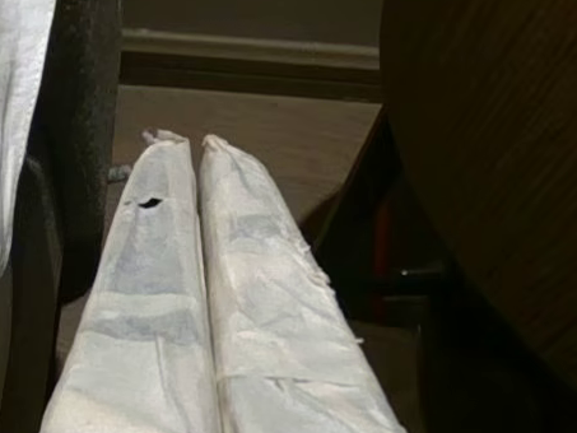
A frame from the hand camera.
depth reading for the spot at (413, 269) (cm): 83.2
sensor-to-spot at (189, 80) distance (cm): 93.5
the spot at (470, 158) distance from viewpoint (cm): 32.4
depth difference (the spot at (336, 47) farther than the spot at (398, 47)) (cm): 51.7
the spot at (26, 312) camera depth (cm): 45.5
